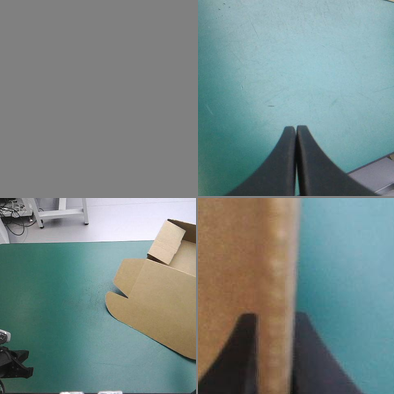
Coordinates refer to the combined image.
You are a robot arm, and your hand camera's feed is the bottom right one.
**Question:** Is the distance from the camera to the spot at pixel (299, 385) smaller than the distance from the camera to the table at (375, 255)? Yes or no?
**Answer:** Yes.

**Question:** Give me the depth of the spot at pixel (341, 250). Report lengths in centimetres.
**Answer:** 27.6 cm.

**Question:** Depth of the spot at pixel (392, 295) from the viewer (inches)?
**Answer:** 10.9 in or so.

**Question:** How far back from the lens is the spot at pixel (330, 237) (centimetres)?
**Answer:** Around 27.5 cm.

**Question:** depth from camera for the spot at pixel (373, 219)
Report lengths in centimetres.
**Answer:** About 27.5 cm from the camera.

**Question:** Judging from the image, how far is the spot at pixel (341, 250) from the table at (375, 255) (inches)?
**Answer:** I'd say 0.8 in.

